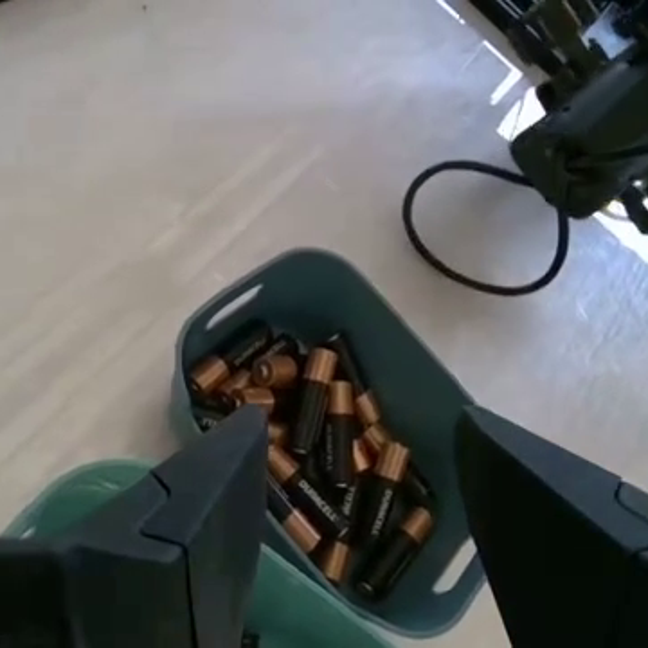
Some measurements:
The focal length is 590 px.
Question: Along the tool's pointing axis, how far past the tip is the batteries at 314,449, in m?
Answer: 0.131 m

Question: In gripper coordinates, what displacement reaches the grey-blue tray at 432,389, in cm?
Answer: right 5.4 cm / down 6.2 cm / forward 14.7 cm

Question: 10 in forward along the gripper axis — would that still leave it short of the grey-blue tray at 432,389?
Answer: nope

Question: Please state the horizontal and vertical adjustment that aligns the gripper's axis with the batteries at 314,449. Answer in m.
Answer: left 0.001 m / down 0.083 m

